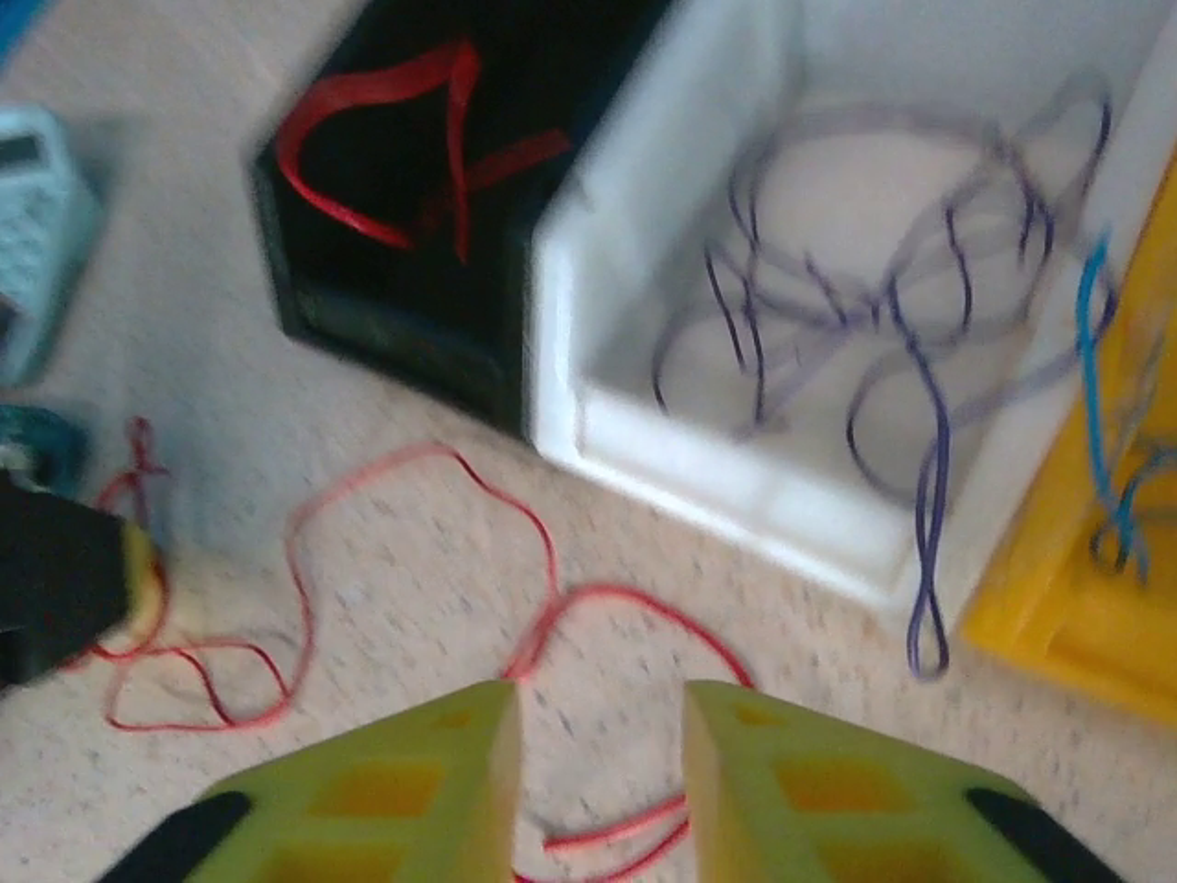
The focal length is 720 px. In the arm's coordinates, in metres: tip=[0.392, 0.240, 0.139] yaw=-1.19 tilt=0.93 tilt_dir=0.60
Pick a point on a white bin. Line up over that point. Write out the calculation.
White bin: pixel (681, 451)
Spot straight below the gripper: (729, 751)
Offset right in the picture ≈ -0.001 m
Offset up in the picture ≈ 0.071 m
Picture right, in the arm's axes = (cos(yaw), sin(yaw)) = (cos(-1.19), sin(-1.19)) = (0.372, -0.928)
Picture up, in the arm's axes = (-sin(yaw), cos(yaw)) = (0.928, 0.372)
Move = offset right × picture right + offset up × picture up = -0.001 × (0.372, -0.928) + 0.071 × (0.928, 0.372) = (0.066, 0.027) m
Target = tip + move = (0.392, 0.240) + (0.066, 0.027) = (0.458, 0.267) m
Length of the move = √(0.066² + 0.027²) = 0.071 m
Lined up before moving (within 0.02 m)? 0.071 ≥ 0.02, so no
